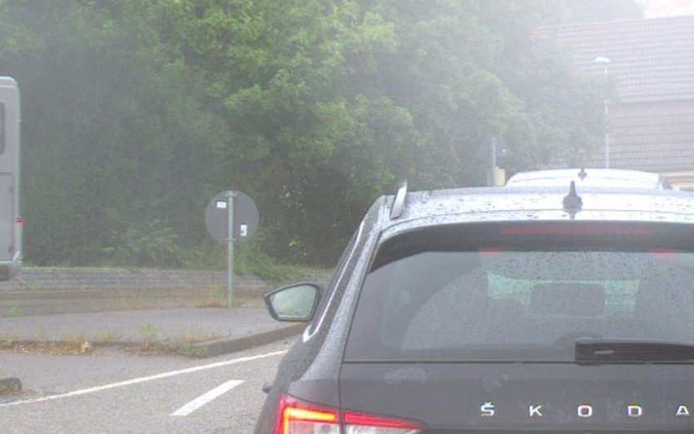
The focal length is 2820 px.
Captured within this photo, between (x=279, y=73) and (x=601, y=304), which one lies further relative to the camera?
(x=279, y=73)

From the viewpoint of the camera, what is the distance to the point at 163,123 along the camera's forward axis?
144ft

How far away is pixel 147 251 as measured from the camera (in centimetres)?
4389

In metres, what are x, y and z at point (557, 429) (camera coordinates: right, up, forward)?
(0.50, -0.50, 6.73)

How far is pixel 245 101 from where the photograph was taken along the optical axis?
1850 inches

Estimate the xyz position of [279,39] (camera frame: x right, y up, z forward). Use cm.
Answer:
(-117, 302, 4846)

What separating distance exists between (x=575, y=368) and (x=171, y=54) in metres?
38.9

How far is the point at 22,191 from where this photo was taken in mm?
31138

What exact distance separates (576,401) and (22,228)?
81.3 feet

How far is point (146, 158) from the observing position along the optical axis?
1724 inches

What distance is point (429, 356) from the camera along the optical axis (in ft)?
22.1

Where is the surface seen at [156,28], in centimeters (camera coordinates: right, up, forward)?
(-318, 312, 4724)

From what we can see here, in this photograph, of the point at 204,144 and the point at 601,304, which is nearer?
the point at 601,304

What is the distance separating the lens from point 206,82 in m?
45.7

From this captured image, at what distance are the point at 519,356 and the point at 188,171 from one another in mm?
37960

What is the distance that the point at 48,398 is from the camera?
1824 cm

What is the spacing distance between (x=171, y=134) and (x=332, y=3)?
5212mm

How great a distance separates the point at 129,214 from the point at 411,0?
1277cm

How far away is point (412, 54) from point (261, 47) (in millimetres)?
9574

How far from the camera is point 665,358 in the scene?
6747 millimetres
